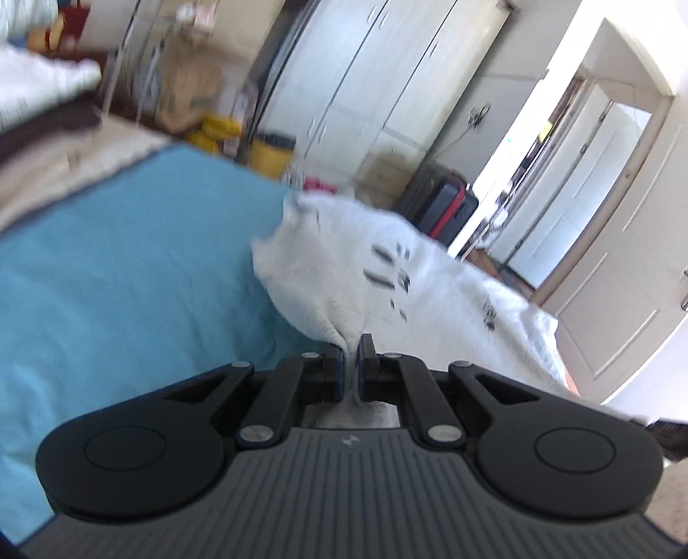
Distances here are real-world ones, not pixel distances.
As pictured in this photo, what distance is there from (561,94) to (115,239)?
1.685 meters

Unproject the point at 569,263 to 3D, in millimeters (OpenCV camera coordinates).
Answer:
(1392, -30, 1706)

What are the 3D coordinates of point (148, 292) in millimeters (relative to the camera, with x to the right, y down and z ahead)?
(-214, 26, 293)

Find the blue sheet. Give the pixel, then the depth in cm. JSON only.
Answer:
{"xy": [128, 280], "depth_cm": 29.0}

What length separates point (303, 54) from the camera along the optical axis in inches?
57.41

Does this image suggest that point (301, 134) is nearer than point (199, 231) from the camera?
No

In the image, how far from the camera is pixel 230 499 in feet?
0.136

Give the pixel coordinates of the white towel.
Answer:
(344, 275)

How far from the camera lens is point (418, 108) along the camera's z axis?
1.742 m

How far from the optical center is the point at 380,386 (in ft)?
0.333

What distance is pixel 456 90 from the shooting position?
5.574 ft

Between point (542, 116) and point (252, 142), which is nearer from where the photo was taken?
point (542, 116)

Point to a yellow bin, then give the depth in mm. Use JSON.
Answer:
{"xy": [272, 155], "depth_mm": 1448}

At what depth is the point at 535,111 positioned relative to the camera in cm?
116.4

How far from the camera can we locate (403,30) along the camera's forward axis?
56.30 inches

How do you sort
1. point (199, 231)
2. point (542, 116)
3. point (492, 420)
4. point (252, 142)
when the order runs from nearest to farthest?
point (492, 420), point (199, 231), point (542, 116), point (252, 142)

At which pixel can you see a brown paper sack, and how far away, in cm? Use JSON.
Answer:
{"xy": [188, 90], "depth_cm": 121.5}

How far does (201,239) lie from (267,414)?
38.8 cm

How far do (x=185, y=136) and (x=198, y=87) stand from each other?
13.34 inches

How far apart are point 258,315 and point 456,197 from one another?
107.0cm

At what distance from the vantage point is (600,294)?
4.536 feet
